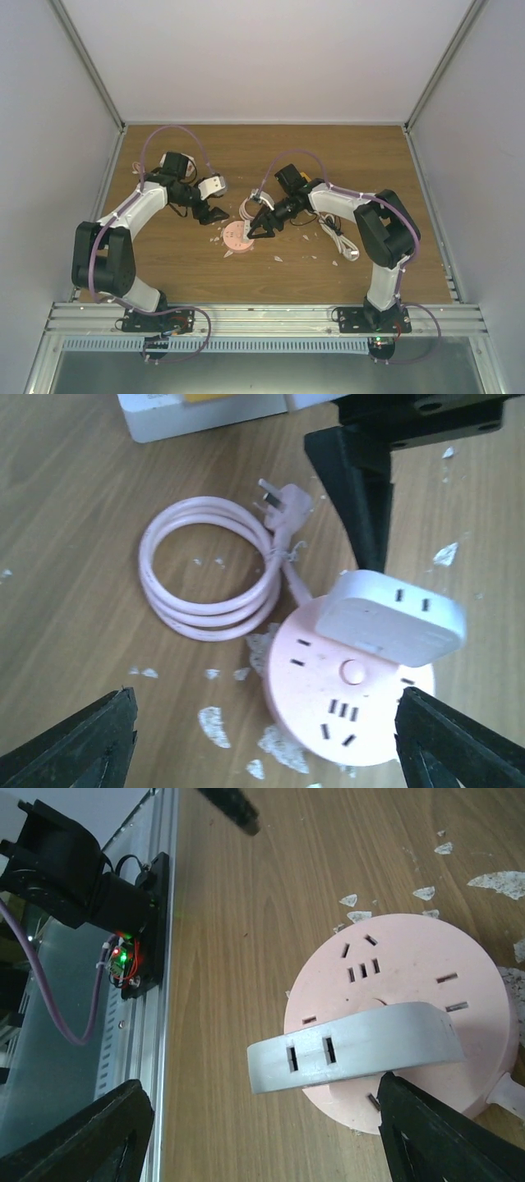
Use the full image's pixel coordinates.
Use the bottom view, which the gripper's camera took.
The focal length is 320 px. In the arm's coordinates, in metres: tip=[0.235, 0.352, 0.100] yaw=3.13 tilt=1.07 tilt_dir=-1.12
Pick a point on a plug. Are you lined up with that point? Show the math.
Plug: pixel (353, 1046)
Where the gripper would land if lowered vertically: (268, 1097)
Gap right in the image ≈ 0.029 m
Gap up in the image ≈ 0.010 m
Image right, in the arm's axes = (cos(yaw), sin(yaw)) = (cos(3.13), sin(3.13)) = (-1.000, 0.012)
Image up, in the arm's axes = (-sin(yaw), cos(yaw)) = (-0.012, -1.000)
Move = gap right × image right + gap up × image up = 0.029 × (-1.000, 0.012) + 0.010 × (-0.012, -1.000) = (-0.029, -0.010) m
Target = tip + move = (0.235, 0.352) + (-0.029, -0.010) = (0.206, 0.342) m
Length of the move = √((-0.029)² + (-0.010)²) = 0.031 m
Lined up (within 0.02 m)? 0.031 ≥ 0.02, so no
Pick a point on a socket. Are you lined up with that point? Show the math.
Socket: pixel (394, 981)
Where the gripper would land if lowered vertically: (268, 1097)
Gap right in the image ≈ 0.027 m
Gap up in the image ≈ 0.051 m
Image right, in the arm's axes = (cos(yaw), sin(yaw)) = (cos(3.13), sin(3.13)) = (-1.000, 0.012)
Image up, in the arm's axes = (-sin(yaw), cos(yaw)) = (-0.012, -1.000)
Move = gap right × image right + gap up × image up = 0.027 × (-1.000, 0.012) + 0.051 × (-0.012, -1.000) = (-0.028, -0.051) m
Target = tip + move = (0.235, 0.352) + (-0.028, -0.051) = (0.207, 0.301) m
Length of the move = √((-0.028)² + (-0.051)²) = 0.058 m
Lined up (within 0.02 m)? 0.058 ≥ 0.02, so no
